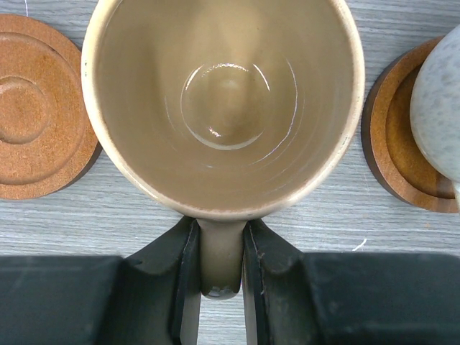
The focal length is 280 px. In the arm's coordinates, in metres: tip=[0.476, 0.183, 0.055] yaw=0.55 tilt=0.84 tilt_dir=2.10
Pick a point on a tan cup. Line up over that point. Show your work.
Tan cup: at (224, 103)
Where the gripper would land: (222, 209)
Gap right in the picture: about 0.002 m
Gap up in the picture: about 0.056 m
Picture right, in the arm's axes = (cos(yaw), sin(yaw)) = (cos(0.55), sin(0.55)) = (0.853, 0.523)
Picture up, in the arm's axes = (-sin(yaw), cos(yaw)) = (-0.523, 0.853)
Move = gap right * picture right + gap up * picture up = 0.002 * (0.853, 0.523) + 0.056 * (-0.523, 0.853) = (-0.028, 0.049) m
Goal = tip + move = (0.476, 0.183) + (-0.028, 0.049) = (0.448, 0.232) m
Length of the move = sqrt((-0.028)^2 + 0.049^2) = 0.056 m
Lined up before moving (within 0.02 m)? 0.056 >= 0.02, so no
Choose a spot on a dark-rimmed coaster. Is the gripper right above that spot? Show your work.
Dark-rimmed coaster: at (397, 162)
Where the gripper would land: (222, 209)
Gap right in the picture: about 0.109 m
Gap up in the picture: about 0.026 m
Picture right, in the arm's axes = (cos(yaw), sin(yaw)) = (cos(0.55), sin(0.55)) = (0.853, 0.523)
Picture up, in the arm's axes = (-sin(yaw), cos(yaw)) = (-0.523, 0.853)
Move = gap right * picture right + gap up * picture up = 0.109 * (0.853, 0.523) + 0.026 * (-0.523, 0.853) = (0.079, 0.079) m
Goal = tip + move = (0.476, 0.183) + (0.079, 0.079) = (0.555, 0.262) m
Length of the move = sqrt(0.079^2 + 0.079^2) = 0.112 m
Lined up (within 0.02 m)? 0.112 >= 0.02, so no
